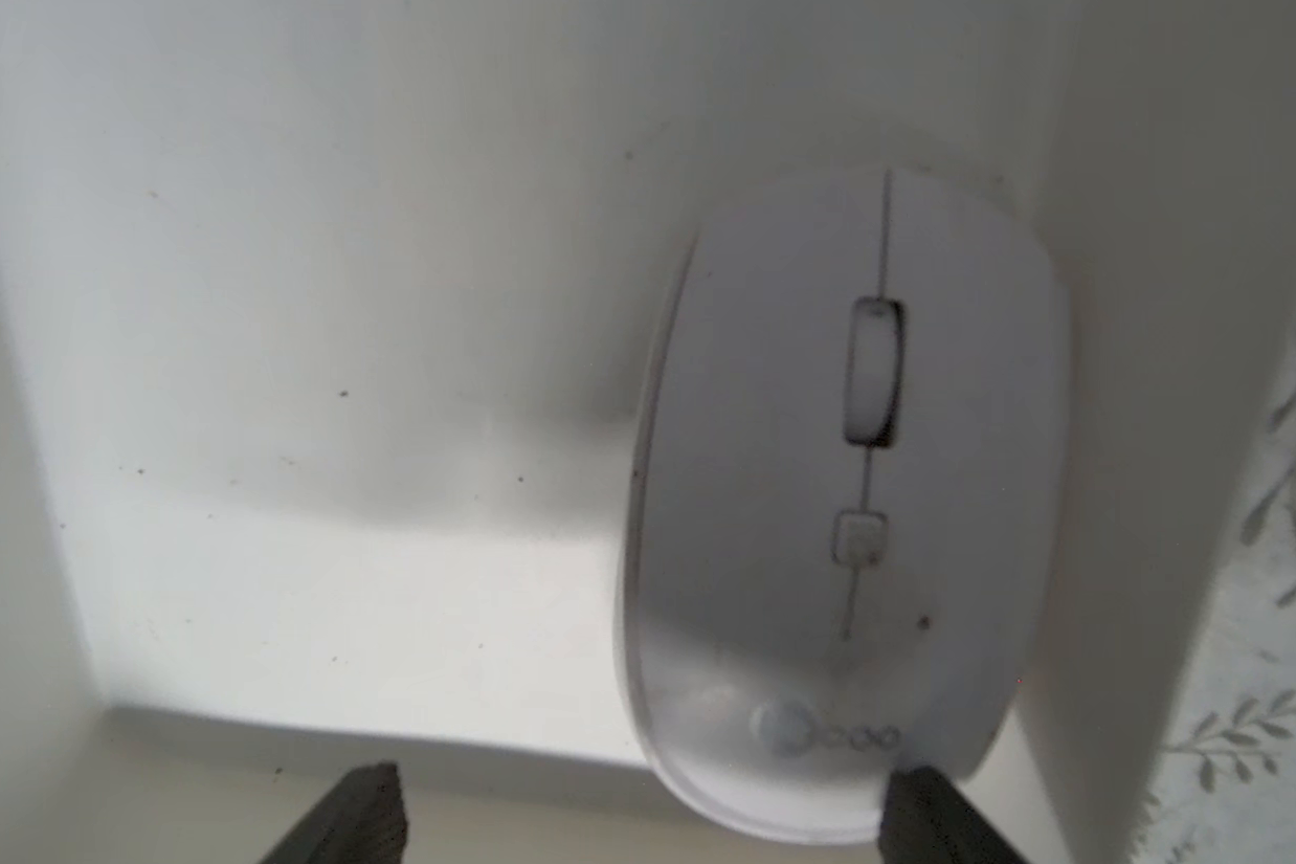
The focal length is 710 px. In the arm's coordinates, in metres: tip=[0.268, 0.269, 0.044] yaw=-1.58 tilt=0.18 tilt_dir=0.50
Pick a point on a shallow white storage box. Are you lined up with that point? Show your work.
Shallow white storage box: at (328, 222)
Going straight down, the gripper lands at: (667, 771)
Gap right in the picture ≈ -0.056 m
Gap up in the picture ≈ 0.069 m
Picture right, in the arm's axes = (cos(yaw), sin(yaw)) = (cos(-1.58), sin(-1.58)) = (-0.009, -1.000)
Picture up, in the arm's axes = (-sin(yaw), cos(yaw)) = (1.000, -0.009)
Move = gap right × picture right + gap up × picture up = -0.056 × (-0.009, -1.000) + 0.069 × (1.000, -0.009) = (0.070, 0.055) m
New position = tip + move = (0.268, 0.269) + (0.070, 0.055) = (0.338, 0.324) m
Distance to move = √(0.070² + 0.055²) = 0.089 m
Lined up (within 0.02 m)? 0.089 ≥ 0.02, so no
